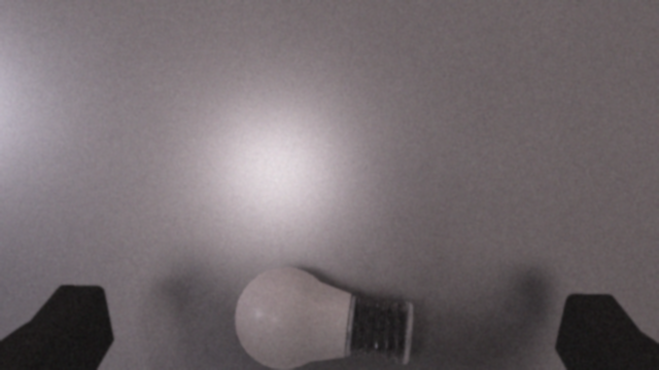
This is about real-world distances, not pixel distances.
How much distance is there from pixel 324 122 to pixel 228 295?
0.167 feet

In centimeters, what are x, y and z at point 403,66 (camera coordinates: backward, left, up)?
(-13.2, -1.9, 3.0)

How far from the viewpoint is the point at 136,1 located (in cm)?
14.0

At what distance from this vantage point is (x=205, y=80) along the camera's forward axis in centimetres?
13.7

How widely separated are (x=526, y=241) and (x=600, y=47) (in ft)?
0.17

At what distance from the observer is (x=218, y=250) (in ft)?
0.44

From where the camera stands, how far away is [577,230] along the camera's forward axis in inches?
4.97

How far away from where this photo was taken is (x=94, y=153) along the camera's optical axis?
139mm

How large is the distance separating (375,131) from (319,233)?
0.03 meters

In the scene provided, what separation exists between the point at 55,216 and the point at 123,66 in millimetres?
44

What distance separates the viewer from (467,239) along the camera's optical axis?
129mm

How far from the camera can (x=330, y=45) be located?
0.440 ft

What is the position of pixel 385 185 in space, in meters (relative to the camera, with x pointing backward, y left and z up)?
(-0.131, -0.014, 0.000)

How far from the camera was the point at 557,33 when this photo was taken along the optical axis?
5.05 inches
